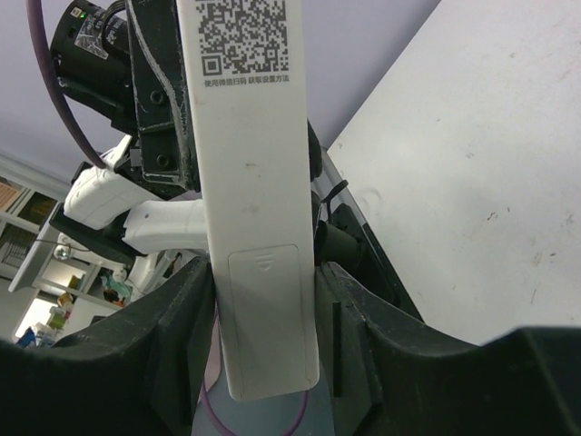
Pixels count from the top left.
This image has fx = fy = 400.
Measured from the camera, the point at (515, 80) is 41cm away.
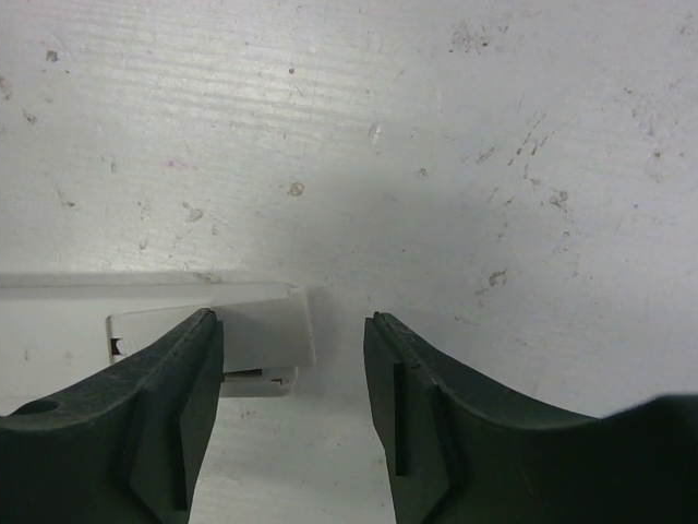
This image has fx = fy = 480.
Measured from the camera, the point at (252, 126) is 16cm away.
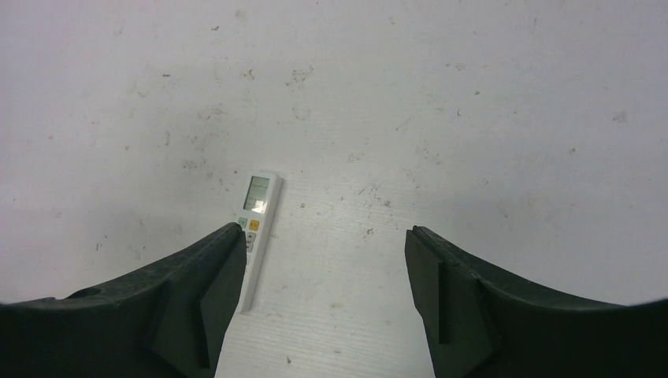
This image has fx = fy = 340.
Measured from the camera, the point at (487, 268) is 9cm away.
